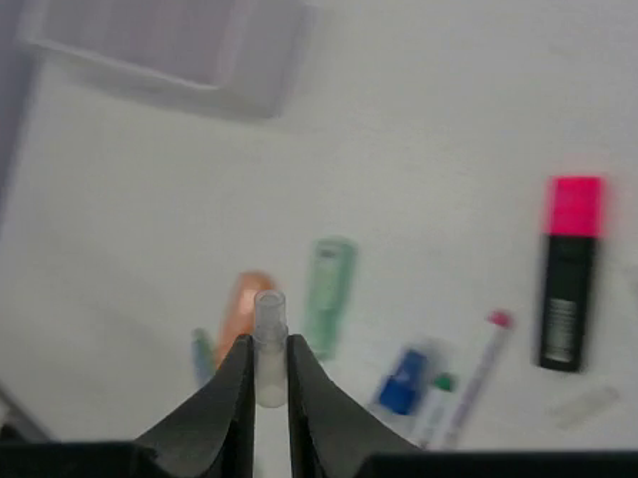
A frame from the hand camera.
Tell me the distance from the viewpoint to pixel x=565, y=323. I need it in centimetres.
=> 32.8 cm.
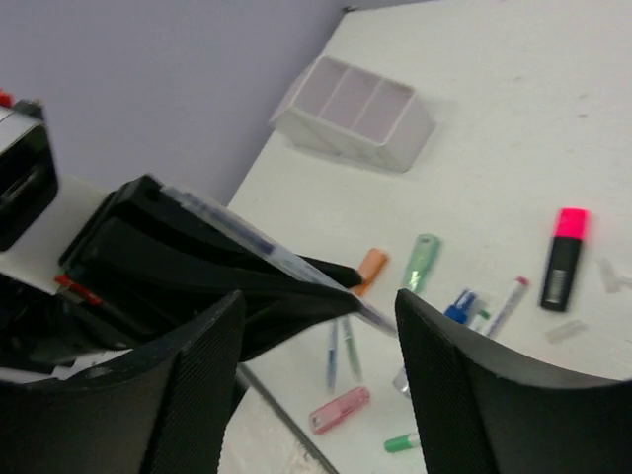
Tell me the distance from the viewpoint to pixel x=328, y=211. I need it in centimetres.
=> 62.4 cm.
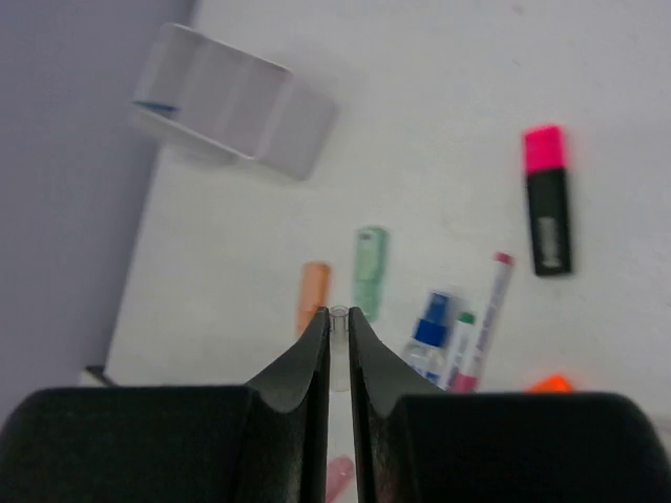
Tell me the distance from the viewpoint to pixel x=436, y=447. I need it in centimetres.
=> 3.1 cm.
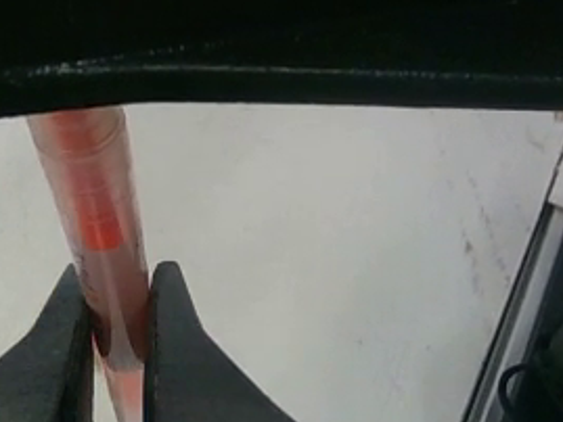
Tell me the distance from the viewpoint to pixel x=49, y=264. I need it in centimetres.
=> 42.8 cm.
